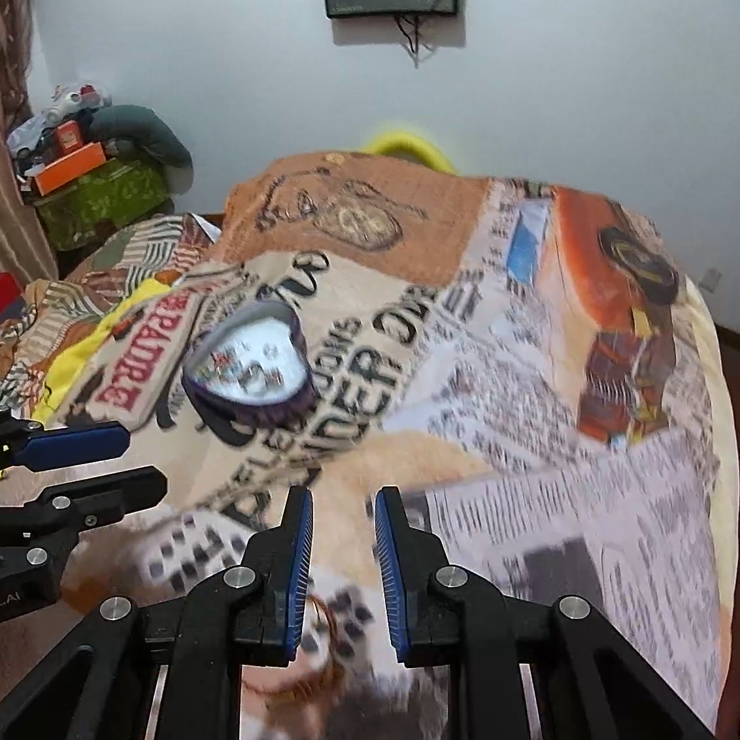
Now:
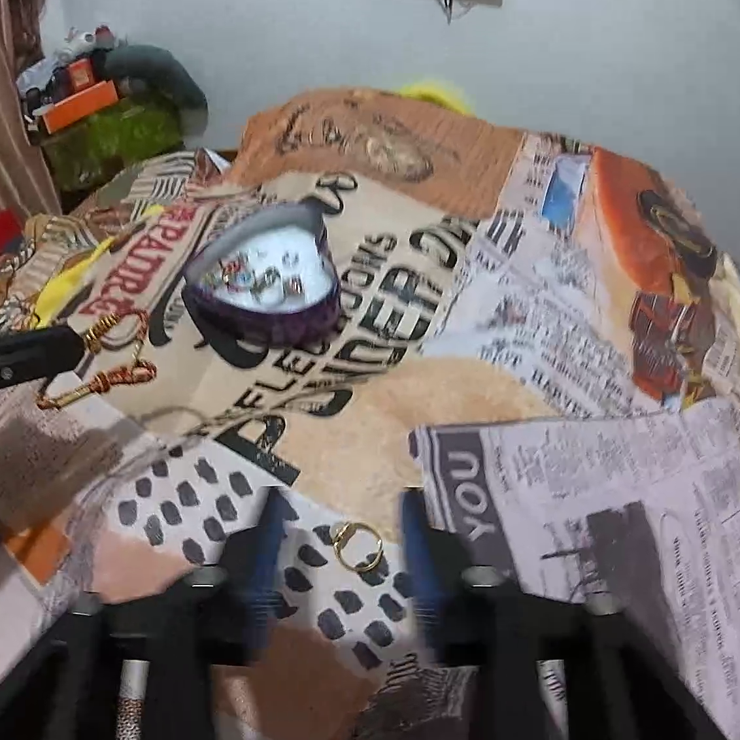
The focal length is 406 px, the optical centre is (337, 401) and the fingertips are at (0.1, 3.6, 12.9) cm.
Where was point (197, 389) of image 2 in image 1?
[200, 469]
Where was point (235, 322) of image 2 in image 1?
[227, 408]
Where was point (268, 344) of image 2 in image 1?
[256, 424]
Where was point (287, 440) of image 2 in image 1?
[273, 511]
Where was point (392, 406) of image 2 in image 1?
[354, 479]
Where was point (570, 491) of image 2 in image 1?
[508, 535]
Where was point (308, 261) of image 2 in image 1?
[285, 352]
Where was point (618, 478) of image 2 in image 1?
[558, 518]
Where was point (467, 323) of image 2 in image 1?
[423, 395]
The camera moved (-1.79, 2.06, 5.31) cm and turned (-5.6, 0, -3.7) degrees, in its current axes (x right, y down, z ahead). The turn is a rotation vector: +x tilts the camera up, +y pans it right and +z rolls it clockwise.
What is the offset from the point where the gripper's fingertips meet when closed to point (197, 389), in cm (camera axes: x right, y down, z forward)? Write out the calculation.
In image 1: (200, 469)
Lens distortion: too large to triangulate
Depth ≈ 22.7 cm
Right of the camera ≈ -8.2 cm
Down from the camera ≈ -0.7 cm
From the fingertips = (right, down, depth) − fingertips = (-8.2, -0.7, 22.7) − (0.1, 3.6, 12.9) = (-8.3, -4.3, 9.8) cm
Between the fingers? no
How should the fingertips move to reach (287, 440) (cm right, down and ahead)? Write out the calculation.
In image 1: (273, 511)
Lens distortion: too large to triangulate
Depth ≈ 17.0 cm
Right of the camera = (x − centre x) × depth / focal length = (287 − 337) × 17.0 / 406 = -2.1 cm
Down from the camera = (y − centre y) × depth / focal length = (440 − 401) × 17.0 / 406 = 1.6 cm
From the fingertips = (right, down, depth) − fingertips = (-2.1, 1.6, 17.0) − (0.1, 3.6, 12.9) = (-2.2, -2.0, 4.1) cm
Between the fingers? no
